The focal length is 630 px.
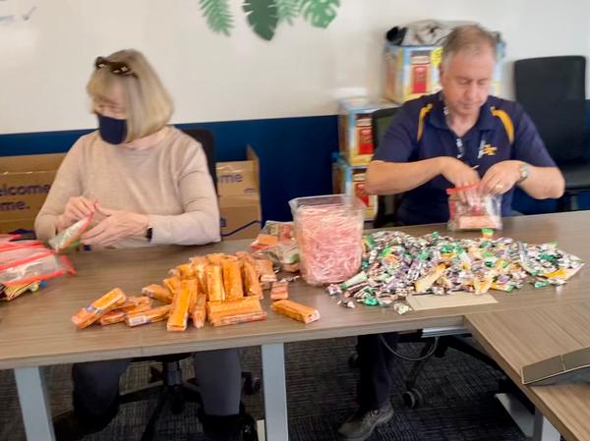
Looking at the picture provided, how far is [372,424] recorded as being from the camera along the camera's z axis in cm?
189

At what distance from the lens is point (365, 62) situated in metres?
3.34

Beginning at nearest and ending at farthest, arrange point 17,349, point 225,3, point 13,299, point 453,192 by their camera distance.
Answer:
point 17,349 → point 13,299 → point 453,192 → point 225,3

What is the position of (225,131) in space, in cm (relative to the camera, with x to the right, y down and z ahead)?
(-37, -47, 335)

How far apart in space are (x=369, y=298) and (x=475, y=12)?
2494 mm

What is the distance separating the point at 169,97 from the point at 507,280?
1.06 meters

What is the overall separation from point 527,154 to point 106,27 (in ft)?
7.18

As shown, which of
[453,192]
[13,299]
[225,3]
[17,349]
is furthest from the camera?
[225,3]

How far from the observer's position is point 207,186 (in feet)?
5.96

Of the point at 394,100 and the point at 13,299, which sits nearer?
the point at 13,299

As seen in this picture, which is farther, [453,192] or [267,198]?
[267,198]

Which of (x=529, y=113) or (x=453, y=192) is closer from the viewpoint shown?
(x=453, y=192)

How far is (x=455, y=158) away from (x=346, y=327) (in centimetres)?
90

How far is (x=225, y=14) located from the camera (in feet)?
10.5

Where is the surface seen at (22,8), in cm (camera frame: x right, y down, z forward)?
(-133, -104, 310)

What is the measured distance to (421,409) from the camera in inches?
84.1

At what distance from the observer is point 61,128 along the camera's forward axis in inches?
129

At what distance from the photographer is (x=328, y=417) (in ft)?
6.89

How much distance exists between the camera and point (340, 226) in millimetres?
1407

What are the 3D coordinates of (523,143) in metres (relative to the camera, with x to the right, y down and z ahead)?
(0.71, -0.24, 1.95)

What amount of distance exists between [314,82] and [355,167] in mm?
526

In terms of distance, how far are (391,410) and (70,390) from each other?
45.0 inches

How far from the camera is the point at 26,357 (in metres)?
1.18
